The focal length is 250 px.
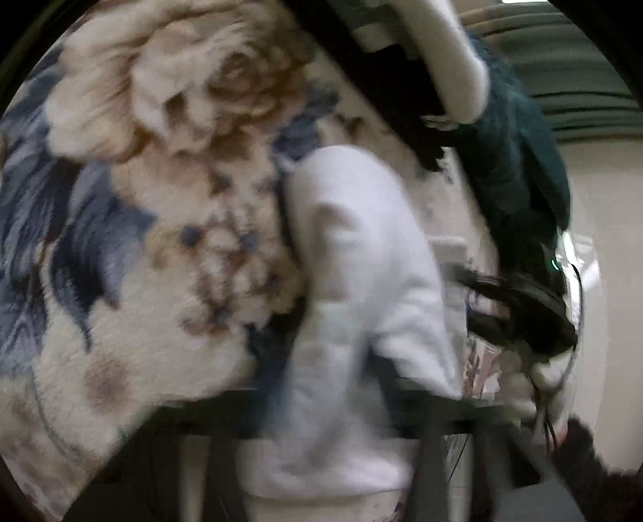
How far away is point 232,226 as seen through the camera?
0.400 feet

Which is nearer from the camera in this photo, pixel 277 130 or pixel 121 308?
pixel 121 308

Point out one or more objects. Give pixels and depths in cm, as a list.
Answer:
- white garment (361, 282): 10.9 cm
- dark teal cloth (522, 181): 37.7 cm

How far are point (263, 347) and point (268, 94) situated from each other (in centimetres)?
16.8

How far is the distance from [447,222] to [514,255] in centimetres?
46.4

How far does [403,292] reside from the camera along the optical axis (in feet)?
0.412

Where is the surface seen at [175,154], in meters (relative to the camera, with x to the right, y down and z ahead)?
(-0.074, -0.061, 0.098)

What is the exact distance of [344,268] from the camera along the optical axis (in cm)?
10.9

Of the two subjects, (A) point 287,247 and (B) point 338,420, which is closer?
(B) point 338,420

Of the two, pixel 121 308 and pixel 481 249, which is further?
pixel 481 249

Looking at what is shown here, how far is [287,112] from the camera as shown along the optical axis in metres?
0.150

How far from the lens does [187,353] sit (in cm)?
10.0

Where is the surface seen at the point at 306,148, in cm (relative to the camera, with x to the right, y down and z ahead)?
(-1.1, -9.0, 16.1)

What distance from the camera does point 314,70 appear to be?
0.556ft

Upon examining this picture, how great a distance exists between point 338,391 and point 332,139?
18.2 centimetres

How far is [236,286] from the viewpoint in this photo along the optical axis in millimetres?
121

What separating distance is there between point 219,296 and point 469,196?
52.9cm

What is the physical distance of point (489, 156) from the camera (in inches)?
14.04
